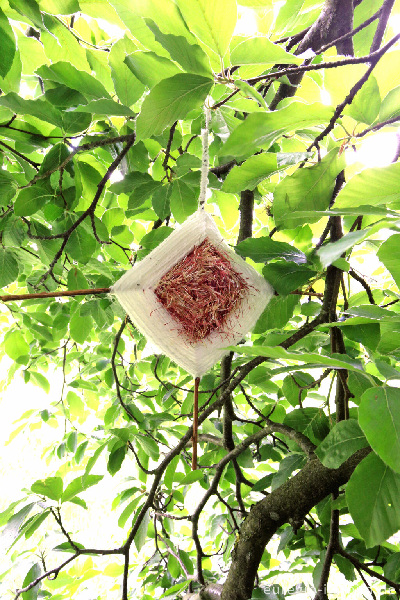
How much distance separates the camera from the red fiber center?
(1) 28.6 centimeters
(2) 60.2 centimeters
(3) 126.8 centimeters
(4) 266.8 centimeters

2

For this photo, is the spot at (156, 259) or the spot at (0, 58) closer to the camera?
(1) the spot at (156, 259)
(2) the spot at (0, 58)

2

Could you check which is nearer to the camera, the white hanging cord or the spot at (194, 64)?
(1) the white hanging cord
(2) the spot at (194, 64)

2

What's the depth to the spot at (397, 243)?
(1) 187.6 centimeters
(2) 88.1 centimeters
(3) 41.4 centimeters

3

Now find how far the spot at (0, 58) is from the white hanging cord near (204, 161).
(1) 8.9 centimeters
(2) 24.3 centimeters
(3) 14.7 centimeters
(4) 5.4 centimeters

2

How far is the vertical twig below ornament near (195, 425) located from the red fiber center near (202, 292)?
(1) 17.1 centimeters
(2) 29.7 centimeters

1

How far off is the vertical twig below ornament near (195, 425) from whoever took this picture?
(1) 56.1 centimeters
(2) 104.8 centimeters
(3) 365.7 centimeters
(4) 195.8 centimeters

1

